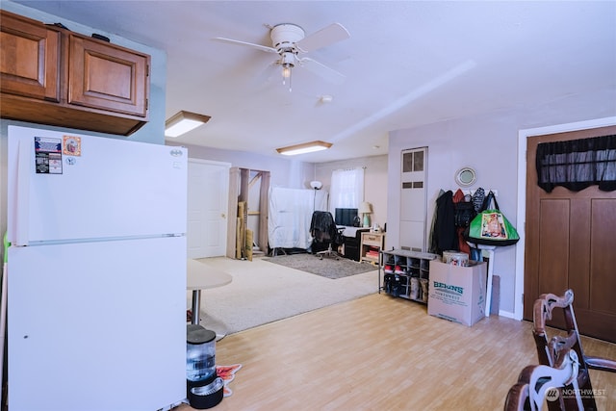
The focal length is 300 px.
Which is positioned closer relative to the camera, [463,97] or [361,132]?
[463,97]

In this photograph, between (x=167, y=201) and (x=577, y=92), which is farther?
(x=577, y=92)

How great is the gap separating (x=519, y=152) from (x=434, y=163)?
0.94m

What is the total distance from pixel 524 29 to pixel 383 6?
0.97 m

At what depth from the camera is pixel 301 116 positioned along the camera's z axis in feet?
13.0

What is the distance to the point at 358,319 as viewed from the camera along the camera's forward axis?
10.7ft

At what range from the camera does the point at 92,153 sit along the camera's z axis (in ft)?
4.84

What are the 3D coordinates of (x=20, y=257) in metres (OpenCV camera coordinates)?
(-1.27, 0.23, 1.32)

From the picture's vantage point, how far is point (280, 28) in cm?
193

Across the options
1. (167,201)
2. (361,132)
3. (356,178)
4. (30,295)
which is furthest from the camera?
(356,178)

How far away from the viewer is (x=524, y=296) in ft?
10.8

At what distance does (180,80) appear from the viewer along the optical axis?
287cm

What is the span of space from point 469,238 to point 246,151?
4.98 metres

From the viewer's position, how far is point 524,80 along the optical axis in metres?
2.66

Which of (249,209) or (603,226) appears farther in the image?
(249,209)

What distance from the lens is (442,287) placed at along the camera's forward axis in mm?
3301

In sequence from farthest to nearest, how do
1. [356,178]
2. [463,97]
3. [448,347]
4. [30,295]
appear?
1. [356,178]
2. [463,97]
3. [448,347]
4. [30,295]

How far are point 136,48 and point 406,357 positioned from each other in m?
3.15

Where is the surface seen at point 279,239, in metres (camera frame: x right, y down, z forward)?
(-0.66, 0.79, 7.00)

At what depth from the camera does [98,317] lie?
1.50m

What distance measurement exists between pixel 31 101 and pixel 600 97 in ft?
14.4

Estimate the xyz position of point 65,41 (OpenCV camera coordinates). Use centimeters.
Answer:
(-126, -85, 156)

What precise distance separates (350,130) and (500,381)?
3.52 meters
